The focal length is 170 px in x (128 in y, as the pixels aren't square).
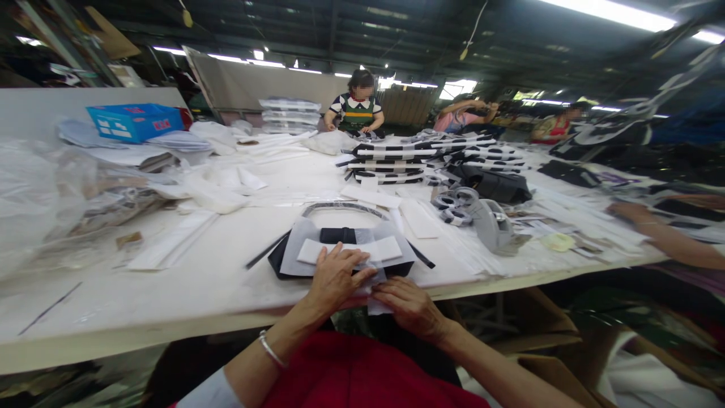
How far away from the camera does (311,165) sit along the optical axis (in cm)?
88.4

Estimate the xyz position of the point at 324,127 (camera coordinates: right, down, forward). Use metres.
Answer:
(-0.283, -0.785, 1.479)

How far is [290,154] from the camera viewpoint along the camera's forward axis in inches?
40.20

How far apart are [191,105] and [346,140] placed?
16.752 feet

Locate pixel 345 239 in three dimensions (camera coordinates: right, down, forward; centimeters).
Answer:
(-3.0, 13.9, 43.5)

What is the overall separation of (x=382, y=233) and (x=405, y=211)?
7.90 inches

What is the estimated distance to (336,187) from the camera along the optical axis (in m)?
0.718

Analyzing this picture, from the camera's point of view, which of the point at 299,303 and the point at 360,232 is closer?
the point at 299,303

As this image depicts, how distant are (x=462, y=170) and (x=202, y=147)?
113.7cm

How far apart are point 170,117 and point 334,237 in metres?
1.036

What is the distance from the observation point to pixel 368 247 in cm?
40.4

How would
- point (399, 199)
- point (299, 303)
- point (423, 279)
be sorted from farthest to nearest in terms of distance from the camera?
1. point (399, 199)
2. point (423, 279)
3. point (299, 303)

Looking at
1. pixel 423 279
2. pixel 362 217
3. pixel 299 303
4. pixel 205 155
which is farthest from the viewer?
pixel 205 155

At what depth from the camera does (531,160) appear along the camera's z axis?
1151 mm

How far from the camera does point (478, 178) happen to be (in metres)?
0.669

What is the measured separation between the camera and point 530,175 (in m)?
0.958

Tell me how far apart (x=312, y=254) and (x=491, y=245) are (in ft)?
1.591

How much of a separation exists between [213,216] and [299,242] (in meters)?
0.308

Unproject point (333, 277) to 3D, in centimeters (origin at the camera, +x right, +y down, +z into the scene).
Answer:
(-4.2, 18.1, 29.5)

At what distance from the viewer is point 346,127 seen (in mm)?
1597

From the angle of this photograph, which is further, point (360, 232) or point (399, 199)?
point (399, 199)

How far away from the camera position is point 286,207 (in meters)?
0.564
